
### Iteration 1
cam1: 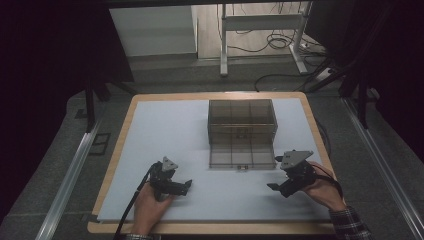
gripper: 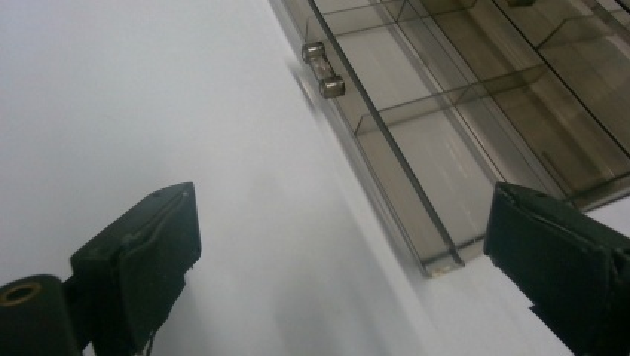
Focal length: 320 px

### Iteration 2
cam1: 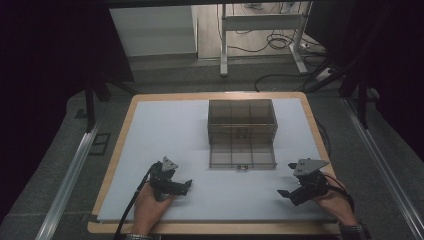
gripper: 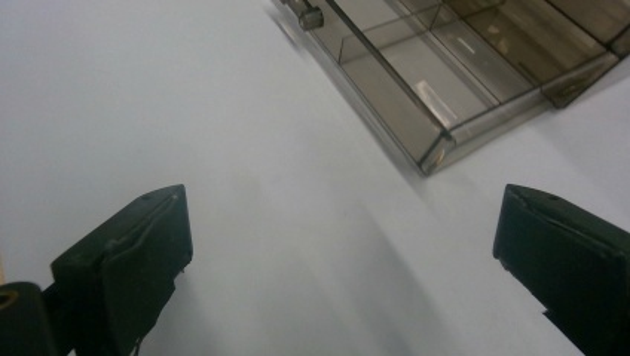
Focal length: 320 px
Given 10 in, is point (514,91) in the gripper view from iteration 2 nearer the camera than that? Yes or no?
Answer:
yes
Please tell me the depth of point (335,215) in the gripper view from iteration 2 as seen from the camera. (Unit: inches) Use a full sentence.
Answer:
Point (335,215) in the gripper view from iteration 2 lies at roughly 5.7 in from the camera.
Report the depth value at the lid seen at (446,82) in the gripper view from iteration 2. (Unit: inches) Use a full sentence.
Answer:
The photo places the lid seen at (446,82) in the gripper view from iteration 2 at a depth of 7.2 in.
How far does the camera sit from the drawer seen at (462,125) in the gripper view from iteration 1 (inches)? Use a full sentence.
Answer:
The camera's distance to the drawer seen at (462,125) in the gripper view from iteration 1 comes out to 7.4 in.
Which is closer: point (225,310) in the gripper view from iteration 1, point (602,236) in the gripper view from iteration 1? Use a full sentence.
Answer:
Between point (602,236) in the gripper view from iteration 1 and point (225,310) in the gripper view from iteration 1, the nearer to the camera turns out to be point (602,236) in the gripper view from iteration 1.
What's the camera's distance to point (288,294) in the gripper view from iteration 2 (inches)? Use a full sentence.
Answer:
Point (288,294) in the gripper view from iteration 2 lies at roughly 5.1 in from the camera.
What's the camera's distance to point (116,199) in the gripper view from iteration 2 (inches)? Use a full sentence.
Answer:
The distance from the camera to point (116,199) in the gripper view from iteration 2 is 5.4 in.
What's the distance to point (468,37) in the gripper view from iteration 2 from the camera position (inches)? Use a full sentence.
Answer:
Along the camera's viewing axis, point (468,37) in the gripper view from iteration 2 is 7.9 in out.
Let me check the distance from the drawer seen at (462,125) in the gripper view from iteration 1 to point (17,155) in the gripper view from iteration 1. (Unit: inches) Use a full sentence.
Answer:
The vector from the drawer seen at (462,125) in the gripper view from iteration 1 to point (17,155) in the gripper view from iteration 1 has a length of 8.9 in.
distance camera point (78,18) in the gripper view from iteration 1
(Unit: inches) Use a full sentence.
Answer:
Measured from the camera, point (78,18) in the gripper view from iteration 1 is 7.1 in away.
